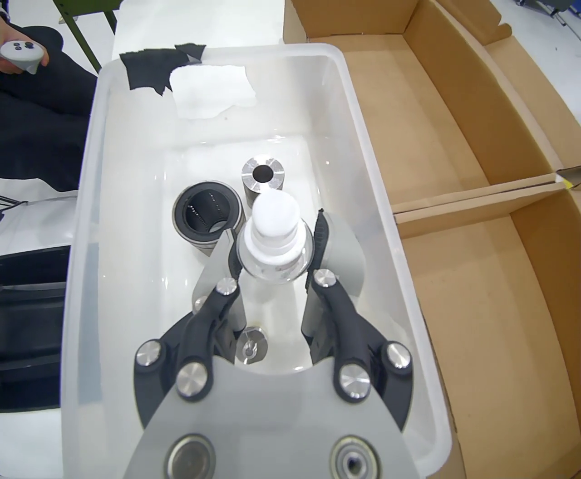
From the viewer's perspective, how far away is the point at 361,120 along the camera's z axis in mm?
157

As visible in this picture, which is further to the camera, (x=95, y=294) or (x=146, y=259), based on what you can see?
(x=146, y=259)

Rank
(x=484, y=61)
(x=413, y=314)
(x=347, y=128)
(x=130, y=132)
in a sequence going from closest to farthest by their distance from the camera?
(x=413, y=314)
(x=347, y=128)
(x=130, y=132)
(x=484, y=61)

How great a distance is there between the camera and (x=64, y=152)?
15.12 inches

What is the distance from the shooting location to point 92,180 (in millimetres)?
134

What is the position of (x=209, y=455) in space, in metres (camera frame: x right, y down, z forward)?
(-0.017, 0.049, 0.043)

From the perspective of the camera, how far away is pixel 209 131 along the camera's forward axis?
23.9cm

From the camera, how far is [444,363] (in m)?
0.20

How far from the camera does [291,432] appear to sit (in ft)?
0.16

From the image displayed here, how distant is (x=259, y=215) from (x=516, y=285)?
12.21 inches

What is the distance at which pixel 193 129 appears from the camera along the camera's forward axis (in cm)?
23.2

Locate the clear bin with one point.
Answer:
[363, 149]

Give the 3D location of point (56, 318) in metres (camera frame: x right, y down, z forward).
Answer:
(-0.508, 0.197, 0.438)

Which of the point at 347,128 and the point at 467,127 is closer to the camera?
the point at 347,128

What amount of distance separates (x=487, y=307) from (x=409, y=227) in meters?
0.14

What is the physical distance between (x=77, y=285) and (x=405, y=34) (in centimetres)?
51.6

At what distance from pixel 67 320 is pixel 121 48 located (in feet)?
1.30

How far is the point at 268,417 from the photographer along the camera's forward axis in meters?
0.05
